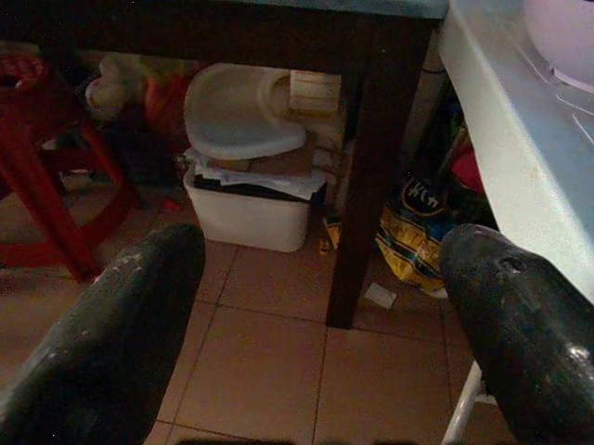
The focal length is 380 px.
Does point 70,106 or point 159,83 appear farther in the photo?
point 159,83

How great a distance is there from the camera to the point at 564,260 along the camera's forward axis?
0.14 m

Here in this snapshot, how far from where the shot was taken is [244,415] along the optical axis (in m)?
0.74

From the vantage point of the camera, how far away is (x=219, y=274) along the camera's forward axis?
0.96 m

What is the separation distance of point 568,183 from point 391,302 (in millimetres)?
782

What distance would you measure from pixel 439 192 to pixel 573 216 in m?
0.77

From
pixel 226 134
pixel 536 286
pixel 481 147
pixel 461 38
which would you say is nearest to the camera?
pixel 536 286

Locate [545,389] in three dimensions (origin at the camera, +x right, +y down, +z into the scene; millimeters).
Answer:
(40, 27, 60)

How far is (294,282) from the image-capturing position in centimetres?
94.8

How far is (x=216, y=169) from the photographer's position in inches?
33.88

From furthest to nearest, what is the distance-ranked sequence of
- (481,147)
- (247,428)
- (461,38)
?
(247,428), (461,38), (481,147)

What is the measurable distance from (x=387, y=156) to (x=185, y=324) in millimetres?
456

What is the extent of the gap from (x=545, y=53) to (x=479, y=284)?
222 millimetres

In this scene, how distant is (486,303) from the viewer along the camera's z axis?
7.7 centimetres

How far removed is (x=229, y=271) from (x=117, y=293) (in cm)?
92.0

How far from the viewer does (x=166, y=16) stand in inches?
15.76

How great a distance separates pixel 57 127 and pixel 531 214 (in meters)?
0.92

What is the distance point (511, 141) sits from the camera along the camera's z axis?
197 mm

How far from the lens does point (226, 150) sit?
0.86m

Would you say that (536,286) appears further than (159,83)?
No

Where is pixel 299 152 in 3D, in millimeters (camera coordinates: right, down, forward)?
(2, -169, 899)

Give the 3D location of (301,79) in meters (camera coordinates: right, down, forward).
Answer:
(0.007, -0.359, 0.935)

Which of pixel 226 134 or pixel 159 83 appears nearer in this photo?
pixel 226 134
